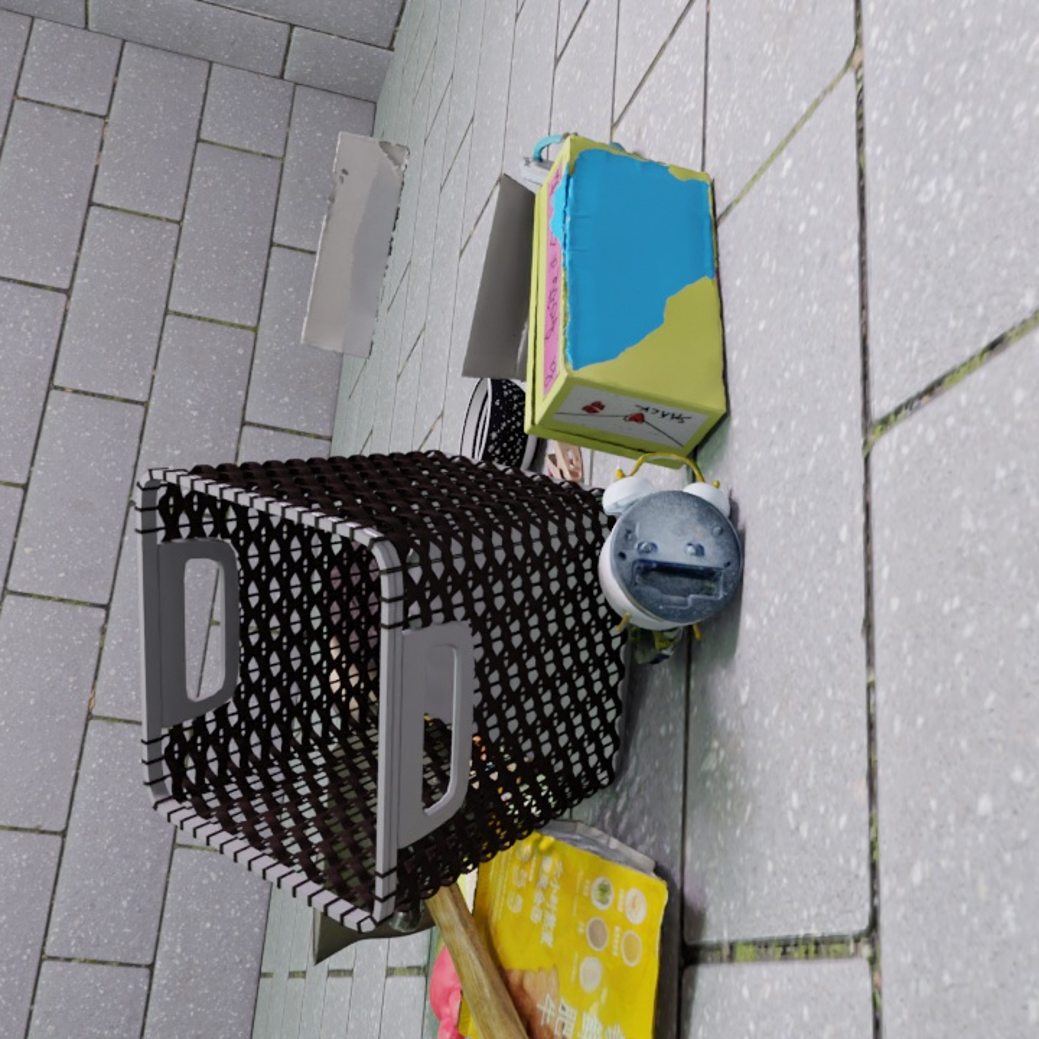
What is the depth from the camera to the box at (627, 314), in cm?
93.0
